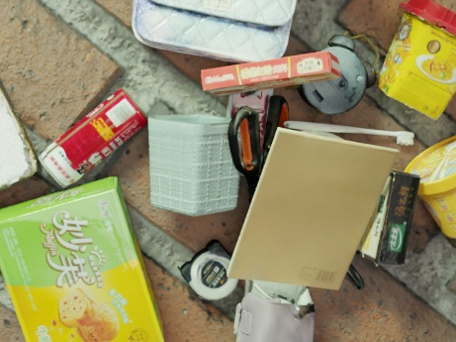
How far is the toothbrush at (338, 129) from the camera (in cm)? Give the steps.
Opposite edges: (285, 126), (414, 139)
Real size across the line of sight ≈ 16.4 cm
Apparent size = sqrt((414 - 285)^2 + (139 - 126)^2) = 130 px
Focal length ≈ 910 px
Distance = focal length * real size / apparent size = 910 * 16.4 / 130 = 114.8 cm
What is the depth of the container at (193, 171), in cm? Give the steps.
Opposite edges: (193, 114), (193, 216)
Real size across the line of sight ≈ 12.2 cm
Apparent size = 216 - 114 = 102 px
Distance = focal length * real size / apparent size = 910 * 12.2 / 102 = 108.8 cm
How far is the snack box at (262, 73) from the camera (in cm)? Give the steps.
Opposite edges: (201, 84), (339, 63)
Real size across the line of sight ≈ 16.4 cm
Apparent size = sqrt((339 - 201)^2 + (84 - 63)^2) = 140 px
Distance = focal length * real size / apparent size = 910 * 16.4 / 140 = 106.6 cm
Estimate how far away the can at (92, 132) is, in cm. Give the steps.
Opposite edges: (45, 177), (135, 102)
Real size across the line of sight ≈ 14.1 cm
Apparent size = sqrt((135 - 45)^2 + (177 - 102)^2) = 117 px
Distance = focal length * real size / apparent size = 910 * 14.1 / 117 = 109.7 cm
